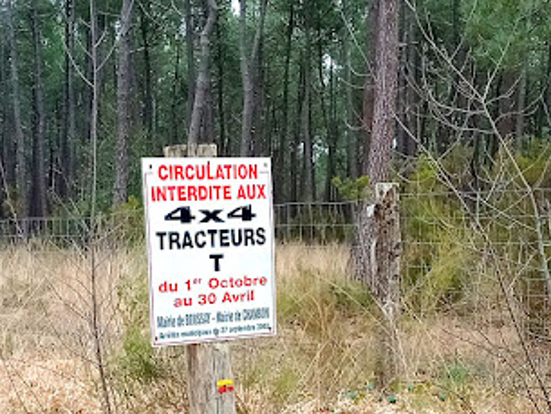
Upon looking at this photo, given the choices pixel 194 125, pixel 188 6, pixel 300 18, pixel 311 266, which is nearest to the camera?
pixel 311 266

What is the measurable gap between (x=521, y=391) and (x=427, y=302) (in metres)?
1.46

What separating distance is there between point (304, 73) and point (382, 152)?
66.6 feet

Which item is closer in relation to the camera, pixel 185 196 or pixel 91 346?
pixel 185 196

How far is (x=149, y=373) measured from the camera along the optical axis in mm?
4063

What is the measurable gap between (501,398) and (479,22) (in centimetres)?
792

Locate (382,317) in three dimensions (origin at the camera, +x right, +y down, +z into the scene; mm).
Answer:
(722, 758, 5491)

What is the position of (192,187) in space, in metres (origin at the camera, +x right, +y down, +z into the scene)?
(-0.24, -0.06, 2.28)

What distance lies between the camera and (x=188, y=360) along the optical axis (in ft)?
7.71

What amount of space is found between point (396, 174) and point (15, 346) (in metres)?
4.13

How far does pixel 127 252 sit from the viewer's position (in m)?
5.09

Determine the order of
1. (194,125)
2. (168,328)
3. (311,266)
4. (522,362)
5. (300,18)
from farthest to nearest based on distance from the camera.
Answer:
(300,18)
(194,125)
(311,266)
(522,362)
(168,328)

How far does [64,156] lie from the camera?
29294 millimetres

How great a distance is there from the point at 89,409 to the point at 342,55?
21.8 m

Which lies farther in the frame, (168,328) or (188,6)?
(188,6)

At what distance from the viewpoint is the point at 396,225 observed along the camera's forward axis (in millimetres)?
5494

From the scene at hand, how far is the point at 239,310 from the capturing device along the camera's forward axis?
2.35 meters

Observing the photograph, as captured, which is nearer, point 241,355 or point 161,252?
point 161,252

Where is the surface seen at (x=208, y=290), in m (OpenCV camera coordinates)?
(-0.20, 0.24, 2.30)

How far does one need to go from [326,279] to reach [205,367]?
4707mm

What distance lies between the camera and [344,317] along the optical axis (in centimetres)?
637

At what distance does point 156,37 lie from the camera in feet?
89.7

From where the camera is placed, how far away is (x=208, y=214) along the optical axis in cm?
232
